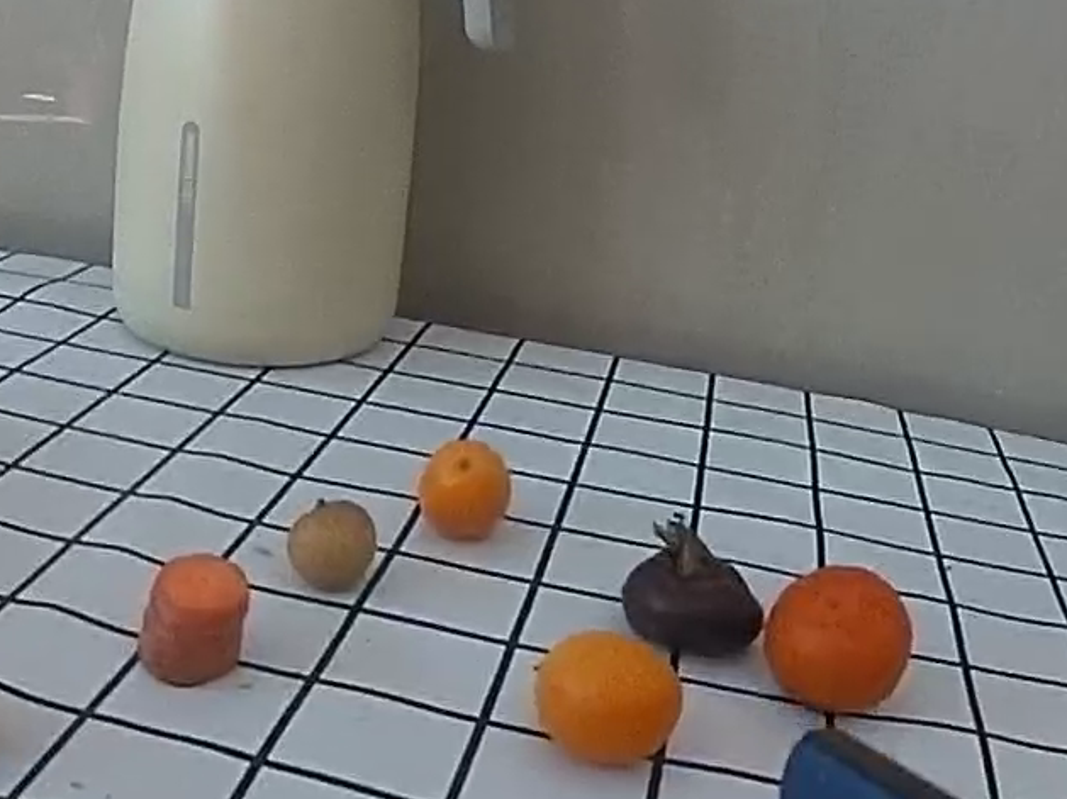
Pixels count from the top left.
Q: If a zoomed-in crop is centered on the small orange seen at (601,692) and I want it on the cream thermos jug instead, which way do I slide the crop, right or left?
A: left
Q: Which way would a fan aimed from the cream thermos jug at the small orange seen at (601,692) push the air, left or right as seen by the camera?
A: right
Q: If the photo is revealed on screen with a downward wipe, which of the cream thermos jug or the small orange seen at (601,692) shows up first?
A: the cream thermos jug
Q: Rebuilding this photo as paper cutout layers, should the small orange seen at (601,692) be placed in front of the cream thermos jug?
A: yes
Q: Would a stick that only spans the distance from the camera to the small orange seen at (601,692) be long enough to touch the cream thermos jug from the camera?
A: no
